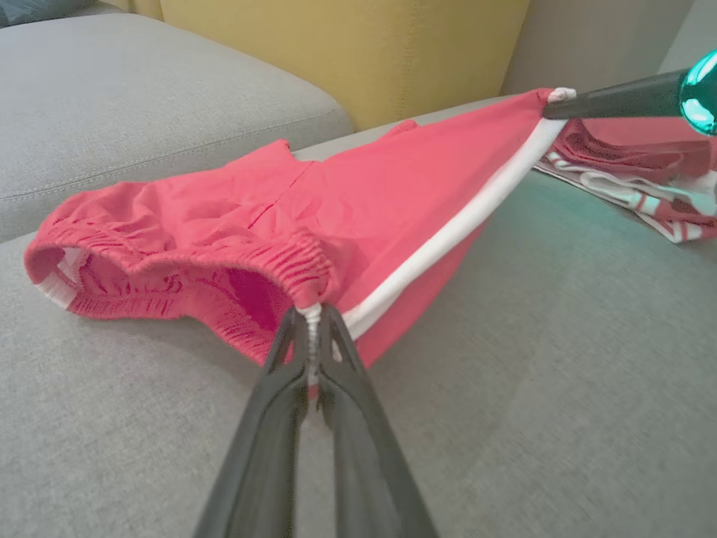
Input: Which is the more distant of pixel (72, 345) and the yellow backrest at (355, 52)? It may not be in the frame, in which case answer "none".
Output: The yellow backrest at (355, 52).
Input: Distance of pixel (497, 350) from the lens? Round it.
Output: Roughly 8 inches.
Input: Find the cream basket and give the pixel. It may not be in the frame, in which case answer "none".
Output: none
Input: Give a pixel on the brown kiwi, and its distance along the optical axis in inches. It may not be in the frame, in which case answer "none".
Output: none
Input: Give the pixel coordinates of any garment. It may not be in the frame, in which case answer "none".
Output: (251, 209)
